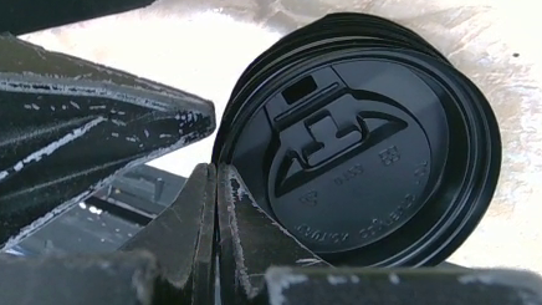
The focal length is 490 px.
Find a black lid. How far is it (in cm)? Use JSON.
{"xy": [357, 136], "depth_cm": 16.2}
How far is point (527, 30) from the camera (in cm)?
17.7
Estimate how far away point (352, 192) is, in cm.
16.8
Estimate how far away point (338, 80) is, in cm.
15.7
